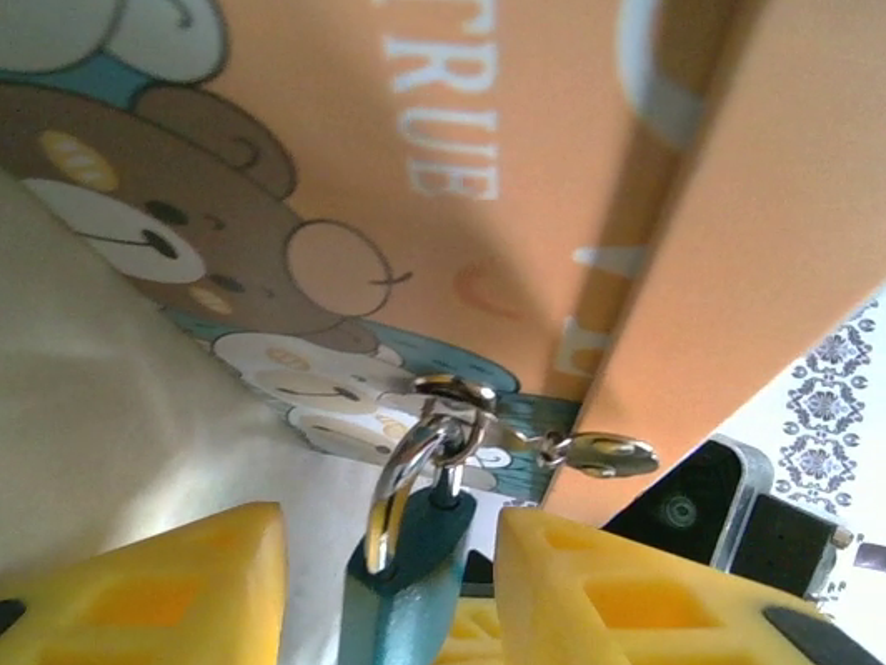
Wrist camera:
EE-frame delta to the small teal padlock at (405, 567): Right by 0.2 cm; down by 0.3 cm; back by 0.2 cm
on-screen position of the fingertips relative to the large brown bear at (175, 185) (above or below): Below
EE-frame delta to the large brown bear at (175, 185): Left by 2.0 cm; up by 5.5 cm; back by 1.1 cm
